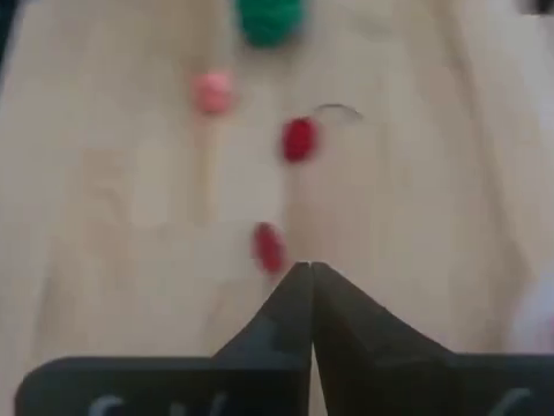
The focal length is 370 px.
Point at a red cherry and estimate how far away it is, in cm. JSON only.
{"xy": [300, 128], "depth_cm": 23.6}
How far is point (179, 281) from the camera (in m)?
0.21
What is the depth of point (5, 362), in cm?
19.3
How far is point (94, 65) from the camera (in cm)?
26.5
